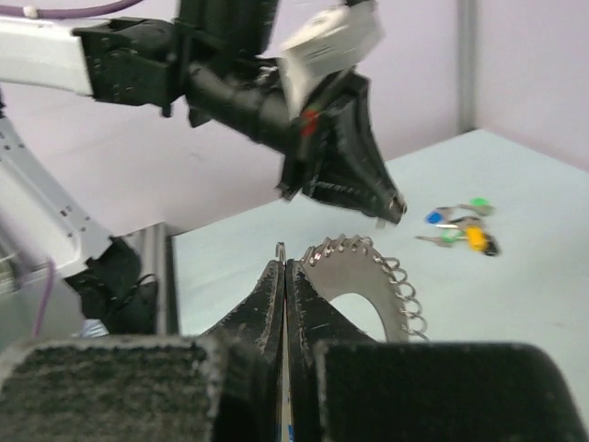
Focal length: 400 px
Of the two, the spot at pixel (303,300) and the spot at pixel (216,285), which is closest to the camera?
A) the spot at pixel (303,300)
B) the spot at pixel (216,285)
A) the spot at pixel (303,300)
How far is the spot at pixel (301,216) from me, looking through this camera?
A) 1.601 meters
B) 3.418 meters
C) 0.750 meters
C) 0.750 meters
Tell me the distance between the spot at pixel (303,300) and the spot at pixel (441,279).
A) 0.483 meters
B) 2.051 meters
C) 1.267 meters
D) 0.782 meters
A) 0.483 meters
What is the direct line distance between the spot at pixel (127,411) and the spot at pixel (216,285)?
A) 1.922 meters
B) 0.622 meters
C) 1.093 meters
D) 3.378 meters
B) 0.622 meters
What's the distance between the spot at pixel (109,20) and the spot at pixel (200,23)?
A) 0.096 meters
B) 0.065 meters
A) 0.096 meters
